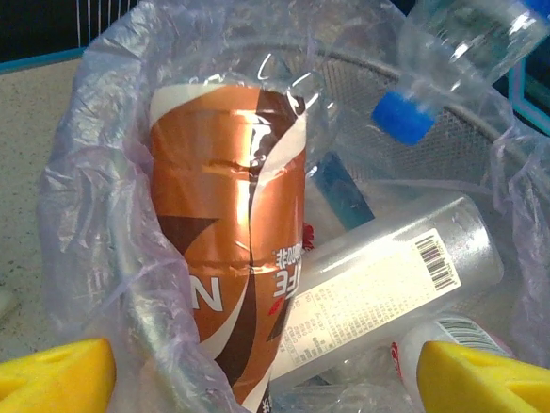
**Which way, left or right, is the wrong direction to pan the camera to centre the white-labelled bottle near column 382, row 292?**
Left.

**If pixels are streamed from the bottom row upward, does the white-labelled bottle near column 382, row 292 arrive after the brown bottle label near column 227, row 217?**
No.

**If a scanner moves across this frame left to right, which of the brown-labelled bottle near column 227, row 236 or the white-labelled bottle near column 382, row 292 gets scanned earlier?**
The brown-labelled bottle.

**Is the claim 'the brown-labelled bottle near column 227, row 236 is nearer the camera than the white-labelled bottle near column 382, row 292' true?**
Yes.

